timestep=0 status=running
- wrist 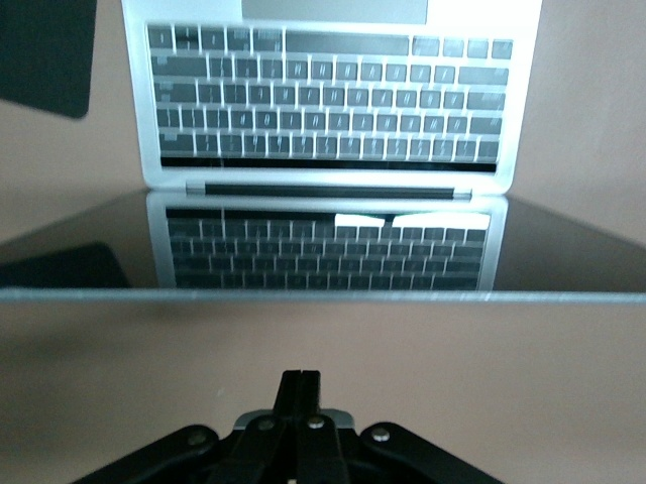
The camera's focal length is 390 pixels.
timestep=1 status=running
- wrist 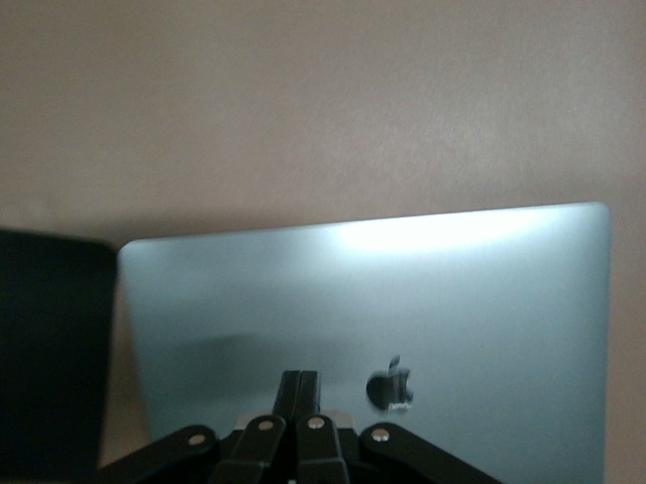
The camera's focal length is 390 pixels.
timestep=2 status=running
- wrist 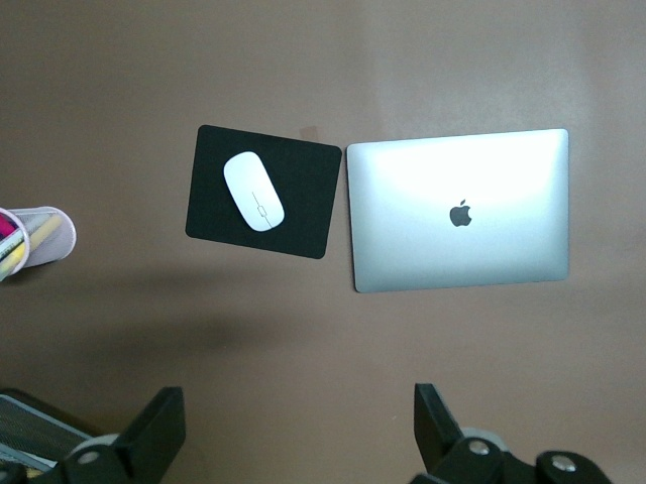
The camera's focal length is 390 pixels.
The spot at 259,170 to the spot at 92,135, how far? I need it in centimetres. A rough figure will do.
25 centimeters.
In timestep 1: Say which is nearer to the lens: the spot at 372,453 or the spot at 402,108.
The spot at 372,453.
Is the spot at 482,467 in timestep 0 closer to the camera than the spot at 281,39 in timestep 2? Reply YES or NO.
YES.
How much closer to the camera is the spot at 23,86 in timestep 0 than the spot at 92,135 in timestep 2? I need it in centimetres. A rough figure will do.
26 centimeters.
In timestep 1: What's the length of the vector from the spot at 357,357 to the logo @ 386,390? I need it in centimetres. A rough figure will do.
3 centimeters.
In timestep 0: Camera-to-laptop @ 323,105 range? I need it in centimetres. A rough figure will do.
30 centimeters.
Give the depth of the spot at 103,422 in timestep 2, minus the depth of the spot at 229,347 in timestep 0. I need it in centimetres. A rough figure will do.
24 centimeters.
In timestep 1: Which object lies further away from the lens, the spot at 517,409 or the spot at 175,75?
The spot at 517,409.
